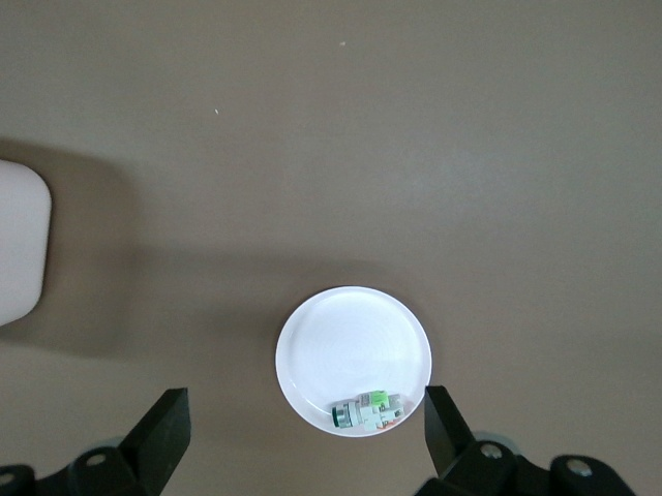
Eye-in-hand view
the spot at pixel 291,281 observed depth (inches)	19.2
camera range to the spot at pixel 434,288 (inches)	18.8
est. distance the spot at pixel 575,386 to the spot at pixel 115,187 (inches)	24.1
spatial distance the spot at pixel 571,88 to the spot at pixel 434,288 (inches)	10.8
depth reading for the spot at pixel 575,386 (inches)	18.8
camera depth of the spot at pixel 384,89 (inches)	18.2
